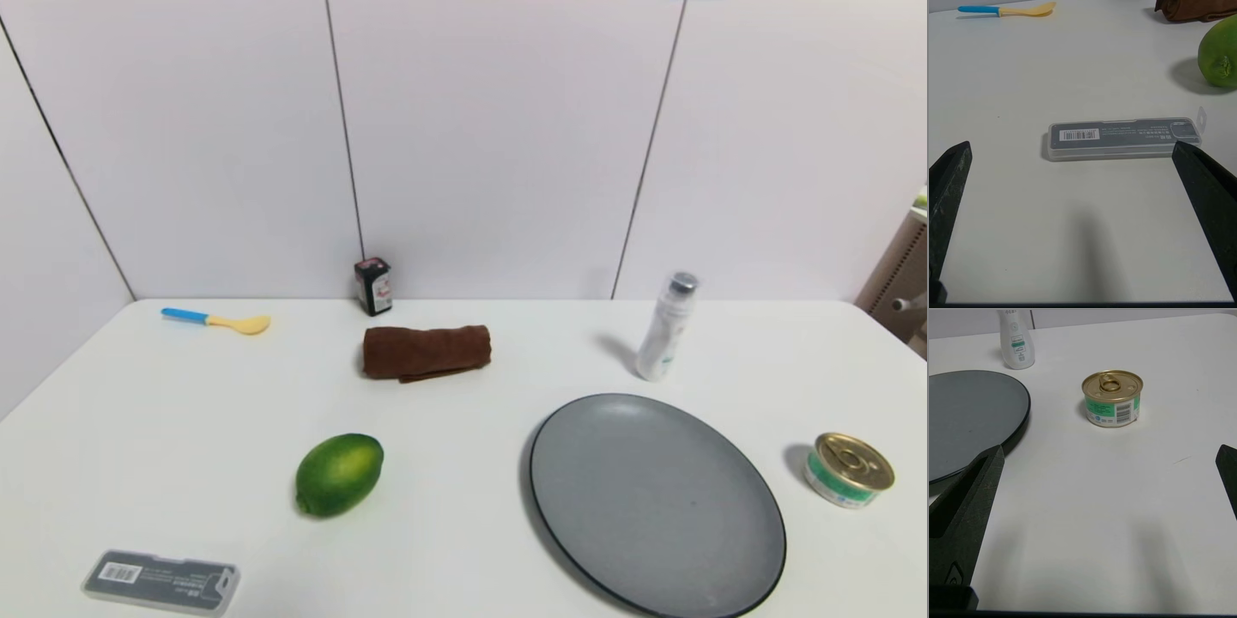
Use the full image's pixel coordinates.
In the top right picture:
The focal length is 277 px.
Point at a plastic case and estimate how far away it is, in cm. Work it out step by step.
Position in the image: (1124, 138)
Edges: (1048, 142), (1199, 135)
Apparent size = sqrt((1199 - 1048)^2 + (142 - 135)^2) = 151 px
Physical size: about 12.3 cm
Distance from the camera = focal length * physical size / apparent size = 277 * 12.3 / 151 = 22.6 cm
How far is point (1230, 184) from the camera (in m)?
0.09
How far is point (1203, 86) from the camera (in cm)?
28.9
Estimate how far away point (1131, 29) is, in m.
0.40
